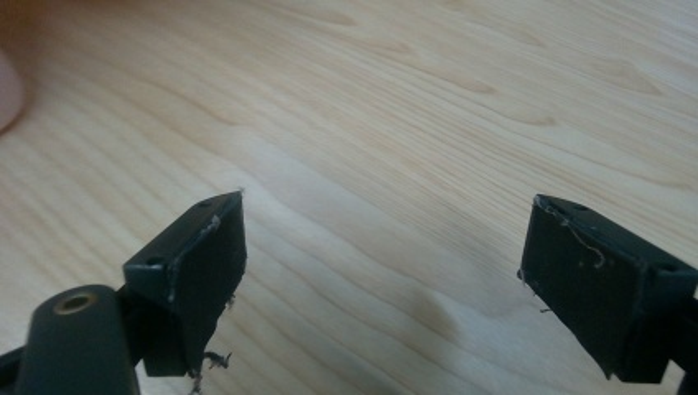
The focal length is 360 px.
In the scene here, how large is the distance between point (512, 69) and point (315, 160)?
0.417 feet

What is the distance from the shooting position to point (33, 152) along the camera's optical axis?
0.442 ft

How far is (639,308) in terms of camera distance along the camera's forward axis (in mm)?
62

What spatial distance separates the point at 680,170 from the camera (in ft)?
0.569

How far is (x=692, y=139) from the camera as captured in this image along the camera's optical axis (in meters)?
0.186

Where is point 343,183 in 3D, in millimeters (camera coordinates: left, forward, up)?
(2, 145, 5)

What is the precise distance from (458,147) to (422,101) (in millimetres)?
30

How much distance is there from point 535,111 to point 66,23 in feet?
0.773

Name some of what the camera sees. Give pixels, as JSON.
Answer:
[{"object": "box", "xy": [7, 91]}]

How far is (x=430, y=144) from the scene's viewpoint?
162 millimetres

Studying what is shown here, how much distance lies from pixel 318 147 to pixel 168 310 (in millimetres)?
100

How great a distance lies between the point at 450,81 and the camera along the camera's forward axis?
0.185 meters

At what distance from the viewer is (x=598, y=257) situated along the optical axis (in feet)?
0.230

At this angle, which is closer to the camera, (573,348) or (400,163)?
(573,348)

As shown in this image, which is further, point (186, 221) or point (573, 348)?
point (573, 348)

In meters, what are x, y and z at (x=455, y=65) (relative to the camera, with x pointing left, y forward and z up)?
(-0.057, 0.192, 0.071)

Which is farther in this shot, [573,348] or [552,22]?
[552,22]

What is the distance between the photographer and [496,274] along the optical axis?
0.133 metres
